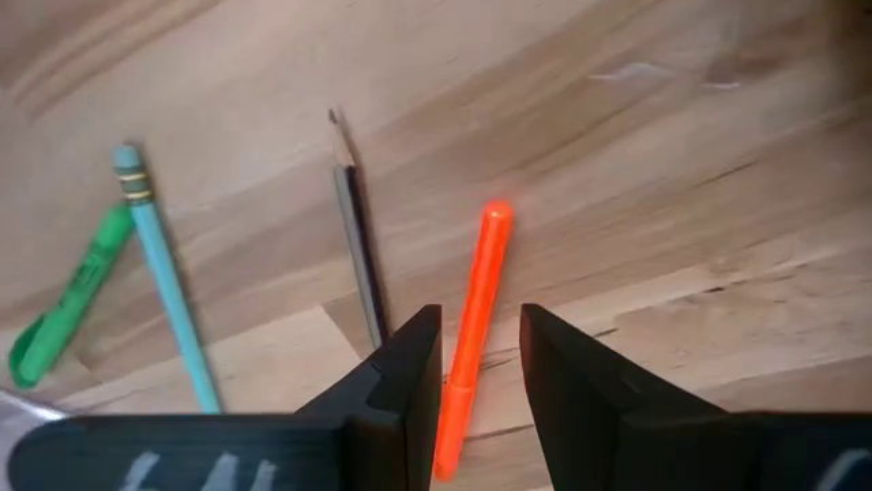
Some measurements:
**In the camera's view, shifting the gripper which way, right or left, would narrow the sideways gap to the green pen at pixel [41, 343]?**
left

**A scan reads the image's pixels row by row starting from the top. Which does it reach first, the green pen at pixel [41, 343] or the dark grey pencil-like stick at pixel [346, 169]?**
the dark grey pencil-like stick

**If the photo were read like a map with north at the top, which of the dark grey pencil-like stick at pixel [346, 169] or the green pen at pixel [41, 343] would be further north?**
the dark grey pencil-like stick

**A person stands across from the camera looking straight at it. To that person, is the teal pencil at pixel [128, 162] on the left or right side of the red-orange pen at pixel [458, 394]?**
right

